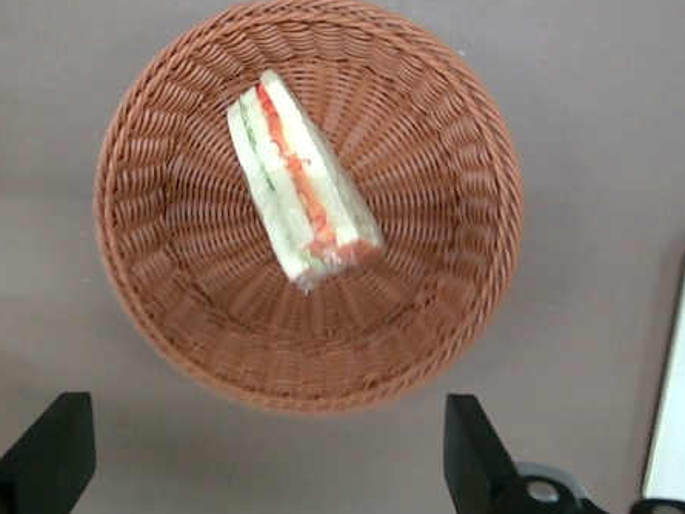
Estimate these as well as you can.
Is it a mistake to try to cover the basket near (414, 126) with a cloth cut exactly to the outline of the sandwich? Answer: yes
Would the gripper need to open wider for the basket near (414, 126) than for the sandwich? Answer: yes
